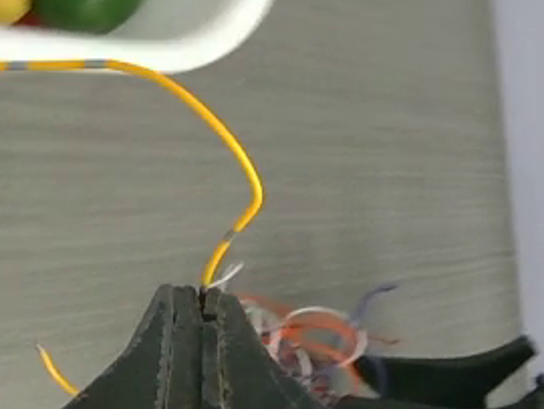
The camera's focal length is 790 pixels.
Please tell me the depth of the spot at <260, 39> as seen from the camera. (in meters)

Depth: 0.582 m.

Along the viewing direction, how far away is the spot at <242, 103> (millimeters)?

About 559 mm.

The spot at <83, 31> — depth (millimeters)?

That's 362 mm.

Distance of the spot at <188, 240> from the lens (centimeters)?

50.6 cm, roughly.

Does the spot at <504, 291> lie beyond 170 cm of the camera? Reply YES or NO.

NO

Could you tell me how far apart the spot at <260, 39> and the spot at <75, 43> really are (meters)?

That's roughly 0.315 m.

